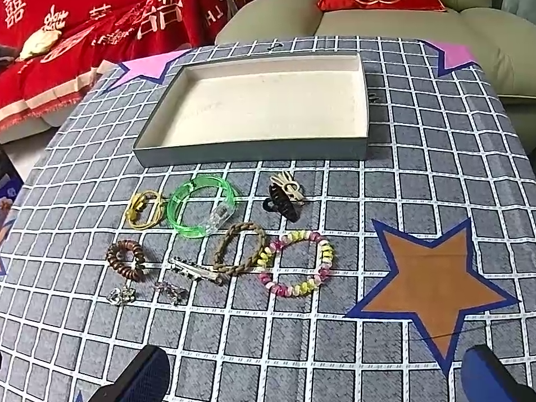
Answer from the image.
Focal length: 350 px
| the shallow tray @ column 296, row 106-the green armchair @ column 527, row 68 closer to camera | shallow tray |
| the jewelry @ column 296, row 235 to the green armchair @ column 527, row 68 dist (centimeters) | 76.5 |
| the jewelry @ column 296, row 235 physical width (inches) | 2.7 |
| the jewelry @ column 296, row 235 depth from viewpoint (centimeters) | 33.6 |
